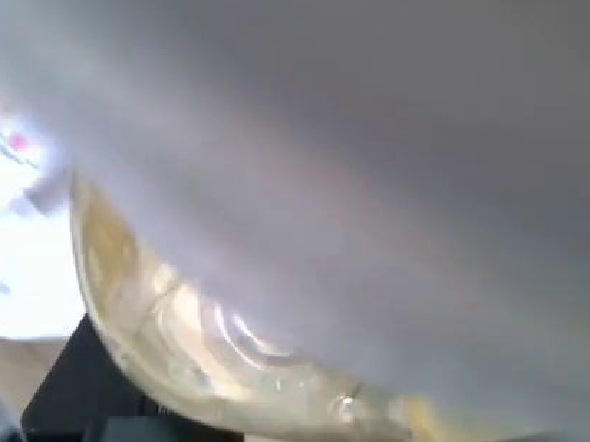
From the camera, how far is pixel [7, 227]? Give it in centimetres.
29 cm.
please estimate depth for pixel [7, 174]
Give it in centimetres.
30 cm.
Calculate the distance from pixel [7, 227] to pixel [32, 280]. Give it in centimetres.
4 cm.
